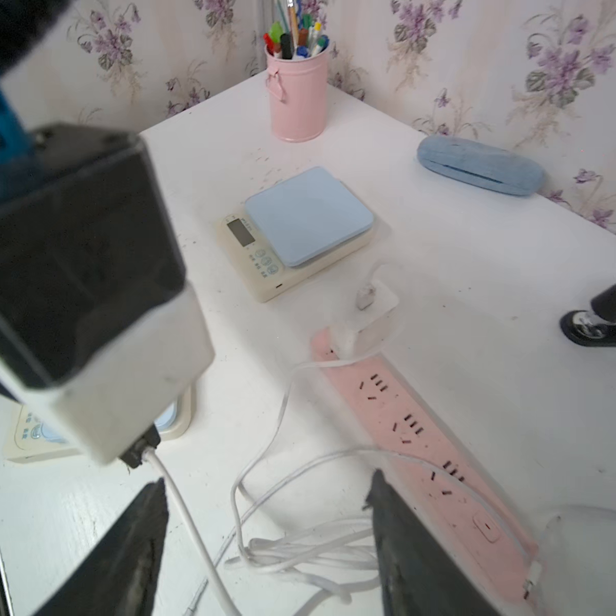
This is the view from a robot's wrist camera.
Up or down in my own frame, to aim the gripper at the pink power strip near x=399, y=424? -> down
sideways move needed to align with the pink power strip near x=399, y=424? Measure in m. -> 0.116 metres to the right
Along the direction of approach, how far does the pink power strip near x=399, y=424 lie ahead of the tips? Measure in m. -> approximately 0.160 metres
